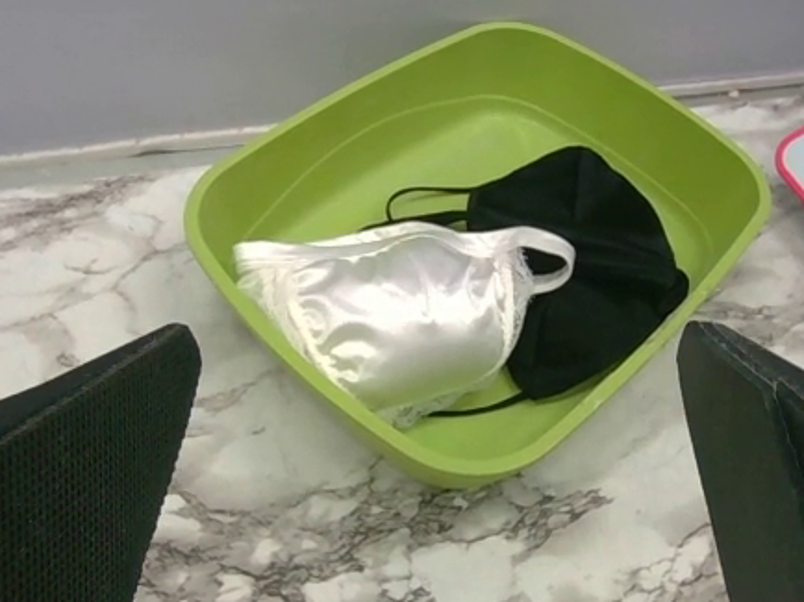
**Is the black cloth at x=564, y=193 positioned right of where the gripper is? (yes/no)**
Yes

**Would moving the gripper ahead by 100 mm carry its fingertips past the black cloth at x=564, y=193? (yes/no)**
No

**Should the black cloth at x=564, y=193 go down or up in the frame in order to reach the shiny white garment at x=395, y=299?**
Down

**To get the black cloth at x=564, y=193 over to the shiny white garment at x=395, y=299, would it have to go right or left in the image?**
Left

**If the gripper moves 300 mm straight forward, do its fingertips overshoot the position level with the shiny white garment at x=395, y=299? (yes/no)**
Yes

